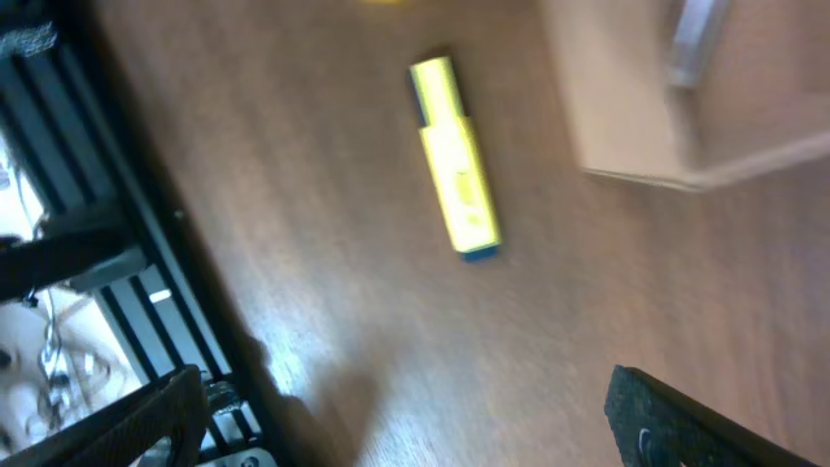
How far must I push the gripper forward so the fingertips line up with the yellow highlighter at (448, 136)?
(a) 16.5 centimetres
(b) 30.2 centimetres
Answer: (a)
The yellow highlighter at (448, 136) - right of the hand or not?
(a) No
(b) Yes
Answer: (b)
